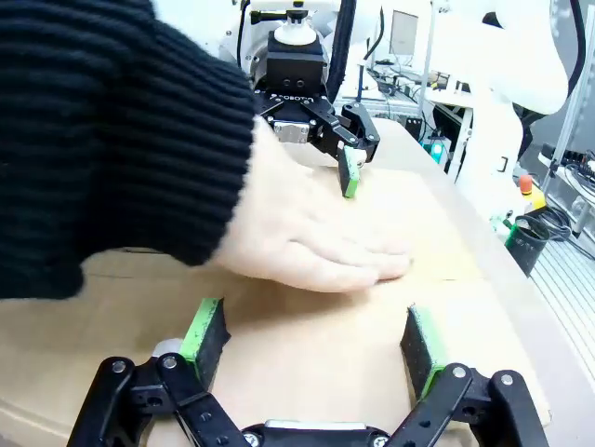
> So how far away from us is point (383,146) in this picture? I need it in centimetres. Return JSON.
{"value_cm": 62.7}
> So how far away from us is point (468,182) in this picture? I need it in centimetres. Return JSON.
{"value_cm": 61.8}
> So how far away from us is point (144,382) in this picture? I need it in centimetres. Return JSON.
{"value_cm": 8.7}
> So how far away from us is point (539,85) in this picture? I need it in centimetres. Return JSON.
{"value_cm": 42.9}
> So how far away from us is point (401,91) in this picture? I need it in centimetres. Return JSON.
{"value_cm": 169.9}
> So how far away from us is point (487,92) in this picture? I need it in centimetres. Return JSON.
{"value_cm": 53.8}
